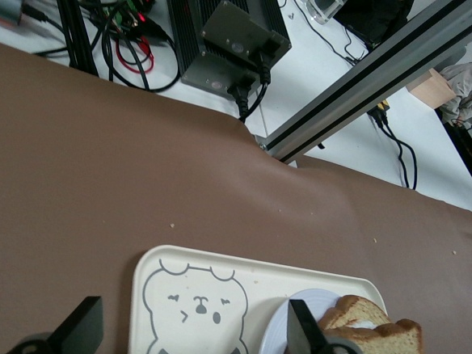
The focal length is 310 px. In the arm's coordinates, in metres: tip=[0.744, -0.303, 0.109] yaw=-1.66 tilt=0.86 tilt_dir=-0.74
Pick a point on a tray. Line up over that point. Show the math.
Tray: at (203, 306)
Going straight down, the gripper lands at: (120, 342)
Offset right in the picture ≈ 0.075 m
Offset up in the picture ≈ 0.036 m
Picture right, in the arm's axes = (cos(yaw), sin(yaw)) = (cos(-1.66), sin(-1.66)) = (-0.089, -0.996)
Picture up, in the arm's axes = (-sin(yaw), cos(yaw)) = (0.996, -0.089)
Move = offset right · picture right + offset up · picture up = 0.075 · (-0.089, -0.996) + 0.036 · (0.996, -0.089) = (0.029, -0.078) m
New position = tip + move = (0.744, -0.303) + (0.029, -0.078) = (0.773, -0.381) m
Distance to move = √(0.029² + (-0.078)²) = 0.083 m
Lined up before the move (within 0.02 m)? 0.083 ≥ 0.02, so no
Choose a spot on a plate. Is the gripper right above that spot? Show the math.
Plate: at (320, 299)
Going straight down, the gripper lands at: (120, 342)
Offset right in the picture ≈ 0.209 m
Offset up in the picture ≈ 0.053 m
Picture right, in the arm's axes = (cos(yaw), sin(yaw)) = (cos(-1.66), sin(-1.66)) = (-0.089, -0.996)
Picture up, in the arm's axes = (-sin(yaw), cos(yaw)) = (0.996, -0.089)
Move = offset right · picture right + offset up · picture up = 0.209 · (-0.089, -0.996) + 0.053 · (0.996, -0.089) = (0.034, -0.213) m
New position = tip + move = (0.744, -0.303) + (0.034, -0.213) = (0.778, -0.516) m
Distance to move = √(0.034² + (-0.213)²) = 0.216 m
Lined up (within 0.02 m)? 0.216 ≥ 0.02, so no
